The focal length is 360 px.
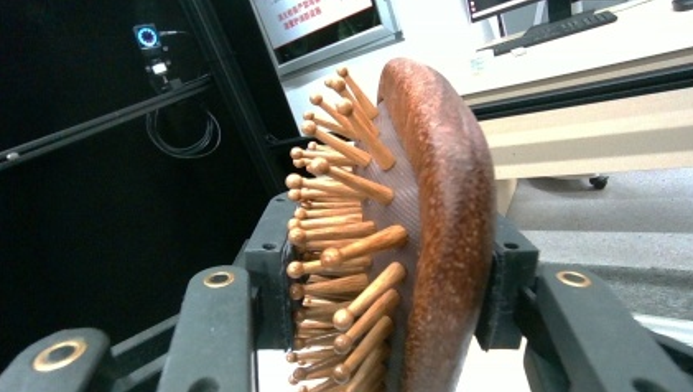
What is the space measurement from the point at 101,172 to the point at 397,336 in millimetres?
1321

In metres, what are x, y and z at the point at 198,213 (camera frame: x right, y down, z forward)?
(-0.578, 0.068, 1.388)

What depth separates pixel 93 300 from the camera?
1.120m

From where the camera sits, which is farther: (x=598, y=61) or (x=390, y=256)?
(x=598, y=61)

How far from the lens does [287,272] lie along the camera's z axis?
8.3 cm

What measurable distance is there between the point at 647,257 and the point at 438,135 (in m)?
1.513

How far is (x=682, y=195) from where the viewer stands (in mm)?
1390

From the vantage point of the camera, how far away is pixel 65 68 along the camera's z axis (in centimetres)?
104.9

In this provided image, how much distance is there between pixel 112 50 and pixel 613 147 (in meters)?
1.619

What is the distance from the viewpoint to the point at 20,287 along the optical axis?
980 mm

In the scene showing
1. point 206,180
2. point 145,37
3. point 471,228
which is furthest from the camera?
point 206,180

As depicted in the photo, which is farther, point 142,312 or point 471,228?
point 142,312

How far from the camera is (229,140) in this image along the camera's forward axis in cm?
145.8

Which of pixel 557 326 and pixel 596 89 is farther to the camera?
pixel 596 89

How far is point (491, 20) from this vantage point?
1.668 meters

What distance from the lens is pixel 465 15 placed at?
144.4 centimetres

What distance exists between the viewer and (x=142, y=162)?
1.232 meters

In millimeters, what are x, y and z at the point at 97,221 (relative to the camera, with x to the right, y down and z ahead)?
(-792, 81, 1124)

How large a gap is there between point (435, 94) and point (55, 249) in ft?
4.312

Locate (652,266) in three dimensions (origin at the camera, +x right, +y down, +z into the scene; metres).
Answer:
(0.997, 0.228, 1.160)

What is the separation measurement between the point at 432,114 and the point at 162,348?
0.233ft

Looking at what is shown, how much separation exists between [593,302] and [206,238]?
1490 mm

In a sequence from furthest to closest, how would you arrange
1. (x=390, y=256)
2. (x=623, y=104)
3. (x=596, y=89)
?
(x=623, y=104)
(x=596, y=89)
(x=390, y=256)
